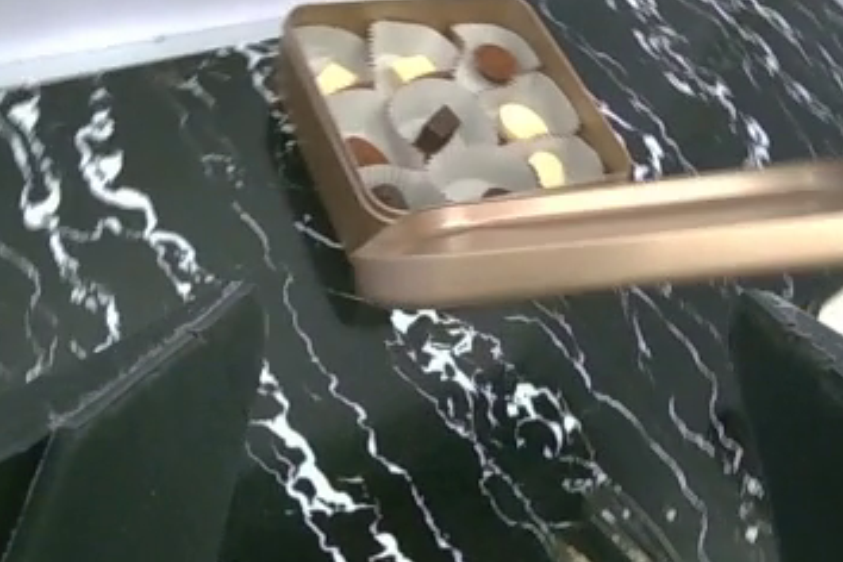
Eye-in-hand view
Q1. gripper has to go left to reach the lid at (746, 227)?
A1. nope

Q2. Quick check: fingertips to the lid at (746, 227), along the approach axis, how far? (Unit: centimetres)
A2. 4.9 centimetres

